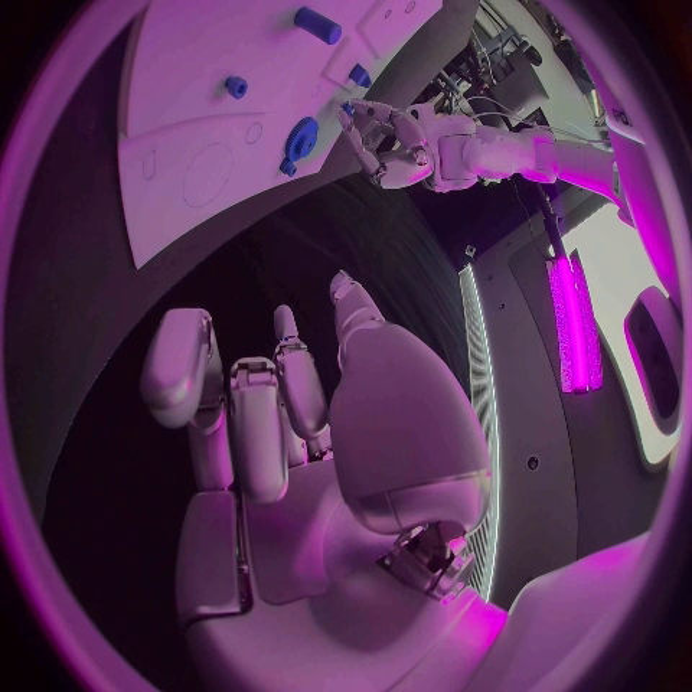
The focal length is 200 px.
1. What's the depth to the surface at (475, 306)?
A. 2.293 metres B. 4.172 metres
A
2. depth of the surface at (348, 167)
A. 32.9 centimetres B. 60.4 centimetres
B
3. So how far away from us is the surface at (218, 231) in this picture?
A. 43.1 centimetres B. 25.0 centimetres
B
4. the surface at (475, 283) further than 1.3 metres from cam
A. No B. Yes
B
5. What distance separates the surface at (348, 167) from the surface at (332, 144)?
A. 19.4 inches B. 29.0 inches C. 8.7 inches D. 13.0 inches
D
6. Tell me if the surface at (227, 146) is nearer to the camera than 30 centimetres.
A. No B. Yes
B
